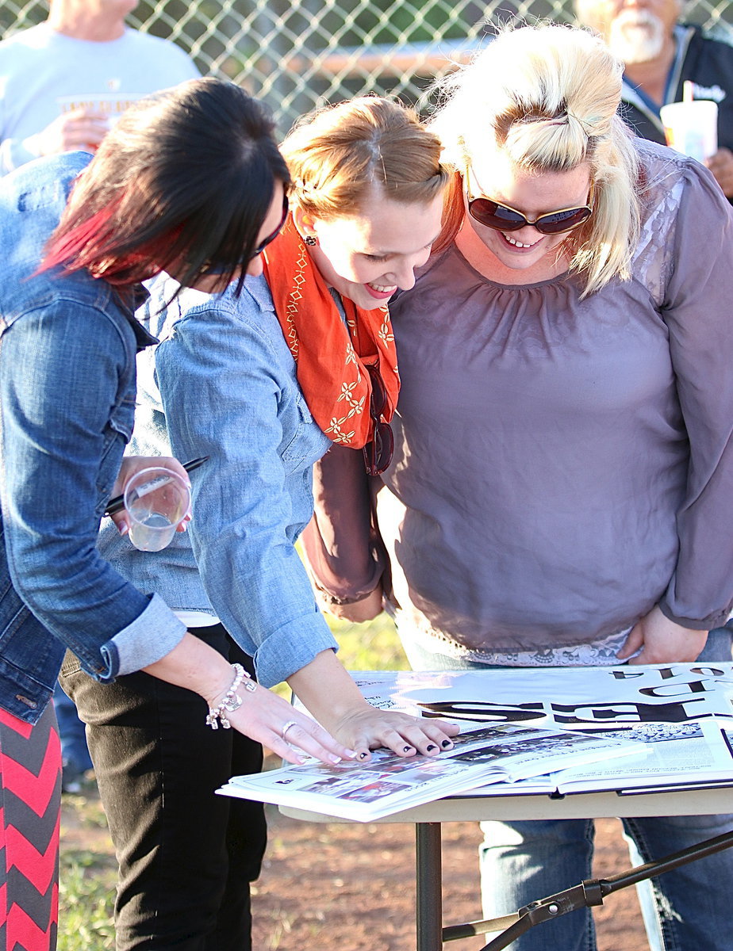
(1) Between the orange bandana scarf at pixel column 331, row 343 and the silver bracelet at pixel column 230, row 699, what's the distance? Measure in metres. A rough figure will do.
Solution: It comes to 0.5 m.
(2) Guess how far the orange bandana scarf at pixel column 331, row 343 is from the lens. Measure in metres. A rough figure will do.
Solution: Maybe 2.1 m.
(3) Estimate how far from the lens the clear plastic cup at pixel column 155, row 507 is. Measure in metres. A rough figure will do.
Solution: It's 2.0 m away.
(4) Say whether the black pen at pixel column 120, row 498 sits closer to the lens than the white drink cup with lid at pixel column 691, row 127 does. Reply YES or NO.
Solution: YES
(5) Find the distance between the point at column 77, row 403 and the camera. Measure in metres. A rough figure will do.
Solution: 1.7 m, roughly.
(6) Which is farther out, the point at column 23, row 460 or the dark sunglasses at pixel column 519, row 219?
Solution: That would be the dark sunglasses at pixel column 519, row 219.
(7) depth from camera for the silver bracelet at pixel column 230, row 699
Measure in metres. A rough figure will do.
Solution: Estimated at 1.9 m.
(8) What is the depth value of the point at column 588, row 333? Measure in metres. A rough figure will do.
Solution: It's 2.2 m away.
